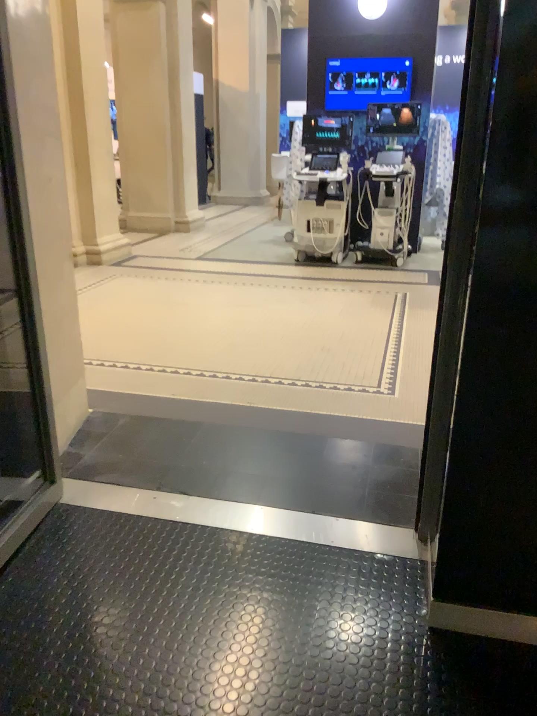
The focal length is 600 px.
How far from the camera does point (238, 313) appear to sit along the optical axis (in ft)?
15.5

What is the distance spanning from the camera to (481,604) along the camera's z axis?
167 cm

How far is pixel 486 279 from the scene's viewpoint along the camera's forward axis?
1362mm

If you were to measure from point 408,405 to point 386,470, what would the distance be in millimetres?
671

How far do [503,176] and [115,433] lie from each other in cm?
208

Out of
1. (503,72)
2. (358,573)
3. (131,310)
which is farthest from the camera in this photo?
(131,310)

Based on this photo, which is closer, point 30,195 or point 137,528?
point 137,528

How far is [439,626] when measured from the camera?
5.55 ft

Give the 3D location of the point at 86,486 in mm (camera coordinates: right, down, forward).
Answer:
(-701, 530, 2324)

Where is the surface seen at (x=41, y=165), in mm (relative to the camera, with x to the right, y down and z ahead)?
(-908, -745, 2410)

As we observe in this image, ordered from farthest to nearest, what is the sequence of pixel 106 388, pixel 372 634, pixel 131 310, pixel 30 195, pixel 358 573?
pixel 131 310, pixel 106 388, pixel 30 195, pixel 358 573, pixel 372 634

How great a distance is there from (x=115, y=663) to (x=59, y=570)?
0.43 meters

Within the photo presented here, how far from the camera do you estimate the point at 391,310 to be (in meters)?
4.78

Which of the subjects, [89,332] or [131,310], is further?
[131,310]

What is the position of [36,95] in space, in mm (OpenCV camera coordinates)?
(-902, -996, 2338)

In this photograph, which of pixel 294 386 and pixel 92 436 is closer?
pixel 92 436

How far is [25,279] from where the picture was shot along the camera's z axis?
2.08 metres

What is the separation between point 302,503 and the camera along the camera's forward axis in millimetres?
2262

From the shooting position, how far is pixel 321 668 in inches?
62.2

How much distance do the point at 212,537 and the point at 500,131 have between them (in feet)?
5.00

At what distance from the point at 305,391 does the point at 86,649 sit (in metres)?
1.87

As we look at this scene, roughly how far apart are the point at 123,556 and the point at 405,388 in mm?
1862

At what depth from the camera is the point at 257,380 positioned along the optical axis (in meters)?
3.41
